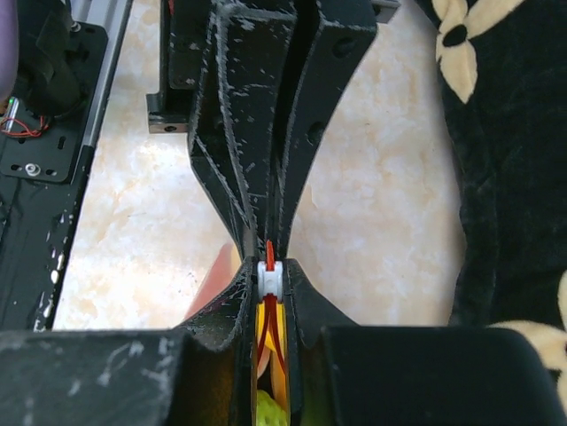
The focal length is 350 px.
The camera depth at the point at x=93, y=133 is 39.2 cm.
The point at x=133, y=152 has a depth from the camera of 39.5 cm.
Of the pair the point at x=423, y=287 and the point at x=397, y=358, the one farther out is the point at x=423, y=287.
